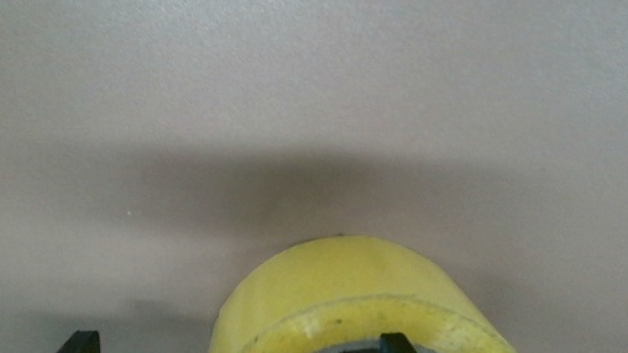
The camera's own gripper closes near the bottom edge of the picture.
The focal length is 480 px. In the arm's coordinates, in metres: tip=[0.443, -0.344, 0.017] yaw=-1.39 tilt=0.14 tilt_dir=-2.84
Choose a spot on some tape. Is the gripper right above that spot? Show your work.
Tape: at (349, 291)
Going straight down, the gripper lands at: (242, 341)
Offset right in the image ≈ 0.033 m
Offset up in the image ≈ 0.027 m
Image right, in the arm's axes = (cos(yaw), sin(yaw)) = (cos(-1.39), sin(-1.39)) = (0.180, -0.984)
Image up, in the arm's axes = (-sin(yaw), cos(yaw)) = (0.984, 0.180)
Move = offset right × image right + offset up × image up = 0.033 × (0.180, -0.984) + 0.027 × (0.984, 0.180) = (0.033, -0.028) m
Target = tip + move = (0.443, -0.344) + (0.033, -0.028) = (0.476, -0.372) m
Length of the move = √(0.033² + (-0.028)²) = 0.043 m
Lined up (within 0.02 m)? 0.043 ≥ 0.02, so no
